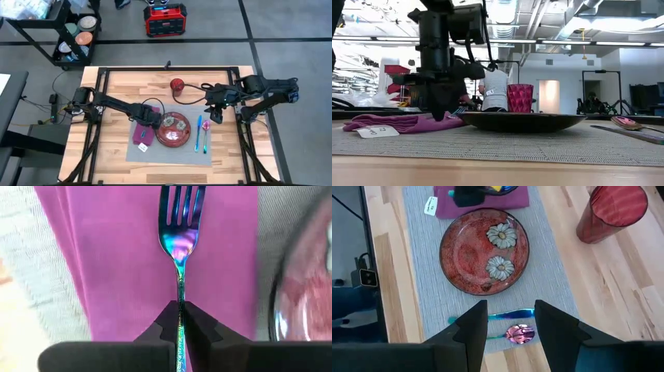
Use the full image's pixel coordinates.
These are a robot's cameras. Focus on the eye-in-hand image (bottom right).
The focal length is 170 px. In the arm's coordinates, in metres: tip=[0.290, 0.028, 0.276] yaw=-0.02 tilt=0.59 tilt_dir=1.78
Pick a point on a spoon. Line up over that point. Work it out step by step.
Spoon: pixel (520, 333)
Where the gripper would land: (519, 313)
Offset right in the image ≈ 0.000 m
Offset up in the image ≈ -0.043 m
Image right, in the arm's axes = (cos(yaw), sin(yaw)) = (cos(-0.02), sin(-0.02)) = (1.000, -0.020)
Image up, in the arm's axes = (-sin(yaw), cos(yaw)) = (0.020, 1.000)
Move = offset right × image right + offset up × image up = 0.000 × (1.000, -0.020) + (-0.043) × (0.020, 1.000) = (-0.001, -0.043) m
New position = tip + move = (0.290, 0.028) + (-0.001, -0.043) = (0.289, -0.015) m
Distance to move = √((-0.001)² + (-0.043)²) = 0.043 m
Already lined up (within 0.02 m)? 0.043 ≥ 0.02, so no
